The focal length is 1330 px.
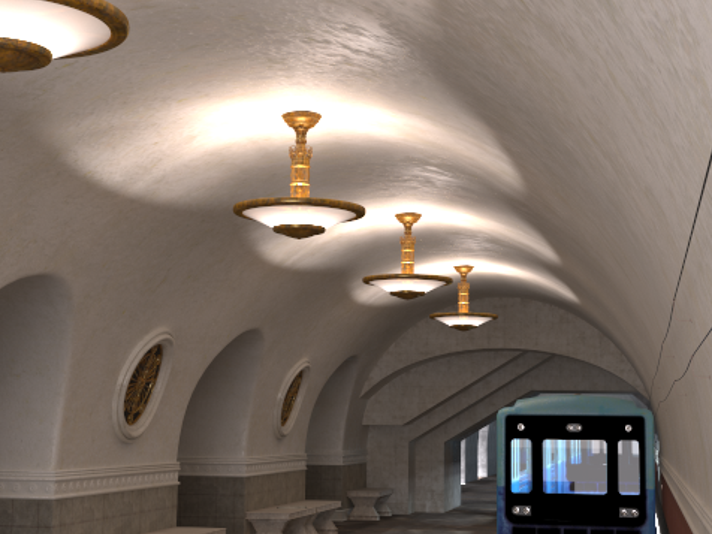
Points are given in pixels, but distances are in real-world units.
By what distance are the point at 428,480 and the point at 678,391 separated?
17.8m

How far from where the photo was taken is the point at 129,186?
10663 millimetres

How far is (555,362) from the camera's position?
26199 millimetres

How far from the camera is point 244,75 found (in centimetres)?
900

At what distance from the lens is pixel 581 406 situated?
723 inches

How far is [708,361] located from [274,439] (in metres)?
14.7

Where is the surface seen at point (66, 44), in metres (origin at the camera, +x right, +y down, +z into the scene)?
(-1.17, -0.90, 5.36)

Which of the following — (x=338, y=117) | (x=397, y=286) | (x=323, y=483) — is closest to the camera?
(x=338, y=117)

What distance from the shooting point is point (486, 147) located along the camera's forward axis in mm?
9423

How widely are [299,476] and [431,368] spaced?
199 inches

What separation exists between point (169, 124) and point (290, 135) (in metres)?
1.29

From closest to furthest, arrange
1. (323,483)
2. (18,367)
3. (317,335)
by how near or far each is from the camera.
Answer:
(18,367), (317,335), (323,483)

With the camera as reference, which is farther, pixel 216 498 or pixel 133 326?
pixel 216 498

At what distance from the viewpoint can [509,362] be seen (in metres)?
25.3

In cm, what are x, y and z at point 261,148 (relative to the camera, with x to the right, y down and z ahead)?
(-79, -99, 1108)

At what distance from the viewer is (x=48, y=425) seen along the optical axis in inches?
481

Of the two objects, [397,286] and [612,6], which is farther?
[397,286]

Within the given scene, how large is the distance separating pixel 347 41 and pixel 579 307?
1363 centimetres

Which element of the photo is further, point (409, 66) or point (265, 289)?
point (265, 289)

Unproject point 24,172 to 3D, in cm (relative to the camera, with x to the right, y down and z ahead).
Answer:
(-232, -66, 932)

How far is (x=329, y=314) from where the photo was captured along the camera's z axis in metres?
19.1

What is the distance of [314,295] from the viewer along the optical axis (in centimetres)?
1766

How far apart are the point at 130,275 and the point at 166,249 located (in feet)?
1.42
